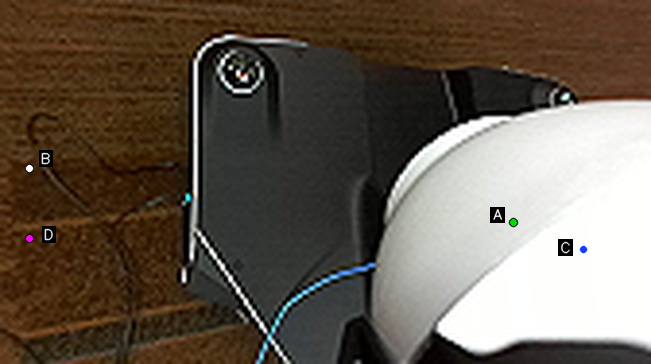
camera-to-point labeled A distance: 11.9 cm
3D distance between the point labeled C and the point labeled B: 76.5 cm
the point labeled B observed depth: 59.9 cm
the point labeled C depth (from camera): 10.5 cm
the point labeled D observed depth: 59.9 cm
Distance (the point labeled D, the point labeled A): 74.9 cm
